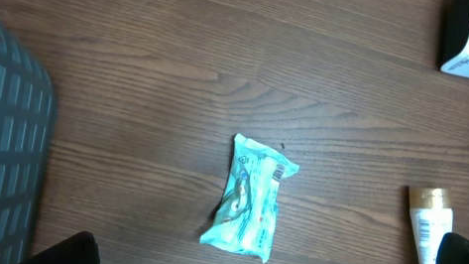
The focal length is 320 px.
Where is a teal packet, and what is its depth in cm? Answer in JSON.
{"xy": [239, 234], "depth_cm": 34.8}
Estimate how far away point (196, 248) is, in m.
0.37
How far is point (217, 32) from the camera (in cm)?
39.7
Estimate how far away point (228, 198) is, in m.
0.37
